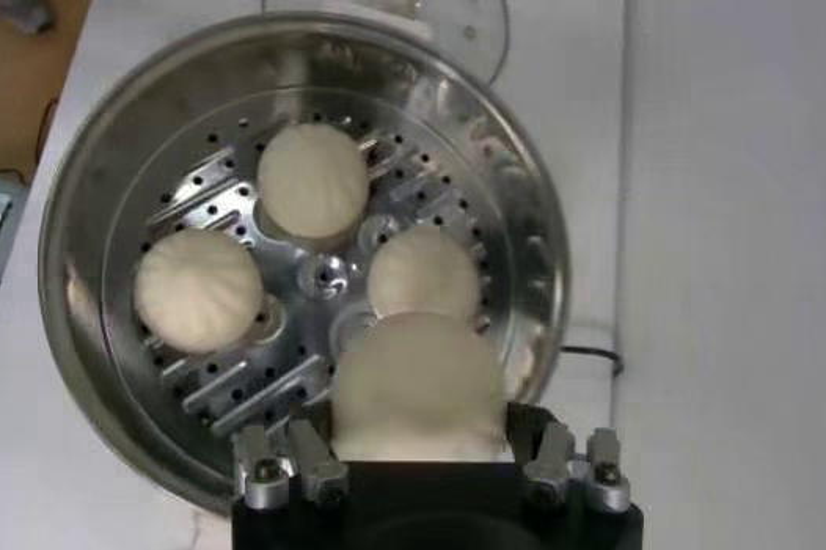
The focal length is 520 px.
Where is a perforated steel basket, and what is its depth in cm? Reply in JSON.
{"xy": [157, 175], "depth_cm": 35.1}
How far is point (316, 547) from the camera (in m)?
0.13
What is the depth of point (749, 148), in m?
0.43
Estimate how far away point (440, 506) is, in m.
0.14
